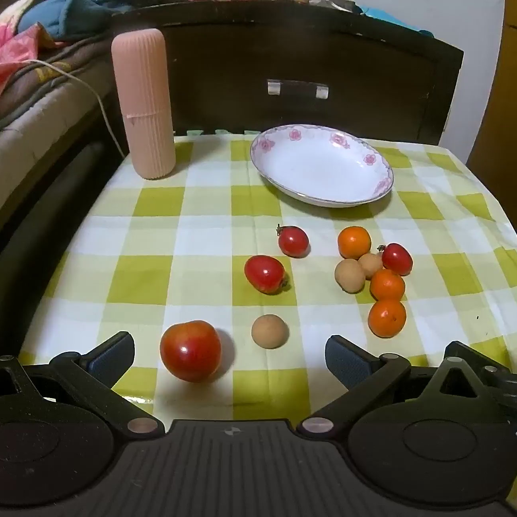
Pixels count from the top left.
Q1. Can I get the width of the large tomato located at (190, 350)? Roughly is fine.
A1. 4 centimeters

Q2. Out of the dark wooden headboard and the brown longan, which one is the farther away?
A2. the dark wooden headboard

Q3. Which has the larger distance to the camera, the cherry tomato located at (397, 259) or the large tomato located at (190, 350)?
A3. the cherry tomato

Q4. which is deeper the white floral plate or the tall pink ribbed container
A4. the white floral plate

